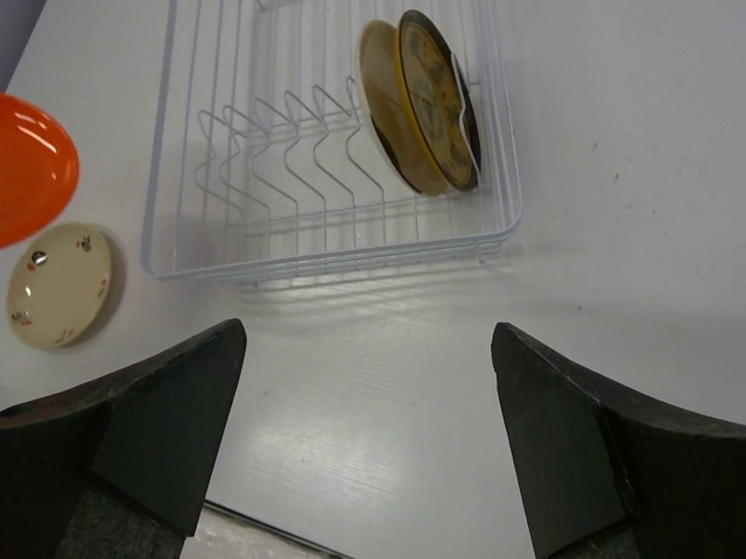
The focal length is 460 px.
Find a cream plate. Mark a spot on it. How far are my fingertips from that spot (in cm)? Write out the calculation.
Where the fingertips would meet: at (366, 334), depth ≈ 14.9 cm
Cream plate: at (61, 280), depth ≈ 53.7 cm
Ahead = object depth - fingertip depth = 53.7 - 14.9 = 38.8 cm
Right of the fingertips ≈ -37.6 cm
Down from the fingertips ≈ -1.5 cm
Distance = √(ahead² + right² + down²) = √(38.8² + (-37.6)² + (-1.5)²) = 54.1 cm
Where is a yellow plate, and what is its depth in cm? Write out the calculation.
Location: (392, 134)
Opposite edges: (364, 28), (420, 193)
Span in pixels = √((420 - 364)² + (193 - 28)²) = 174 px
Actual span ≈ 12.9 cm
Distance from the camera = focal length · actual span / span in pixels = 460 · 12.9 / 174 = 34.1 cm
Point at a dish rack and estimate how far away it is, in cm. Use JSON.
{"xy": [273, 186], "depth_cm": 48.2}
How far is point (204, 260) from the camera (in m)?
0.492
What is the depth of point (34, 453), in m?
0.061
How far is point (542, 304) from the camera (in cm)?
39.1
